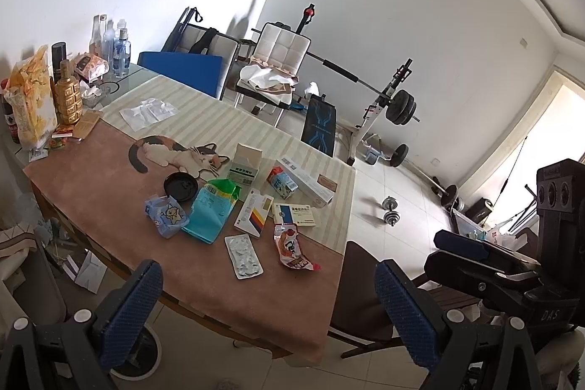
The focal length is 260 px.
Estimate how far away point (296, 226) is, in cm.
69.0
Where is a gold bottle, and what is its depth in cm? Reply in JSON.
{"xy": [66, 98], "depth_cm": 56.0}
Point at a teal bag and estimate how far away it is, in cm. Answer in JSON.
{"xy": [212, 209], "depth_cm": 61.2}
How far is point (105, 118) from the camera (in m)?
0.707
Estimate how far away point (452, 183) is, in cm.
275.7
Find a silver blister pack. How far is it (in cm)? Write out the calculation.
Location: (243, 256)
Edge pixels: (230, 260), (255, 252)
Size in the image = sqrt((255 - 230)^2 + (260 - 252)^2) = 26 px
True size: about 6.3 cm
Distance = focal length * true size / size in the image = 260 * 6.3 / 26 = 63.0 cm
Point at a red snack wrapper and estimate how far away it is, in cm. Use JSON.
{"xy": [293, 249], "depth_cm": 64.3}
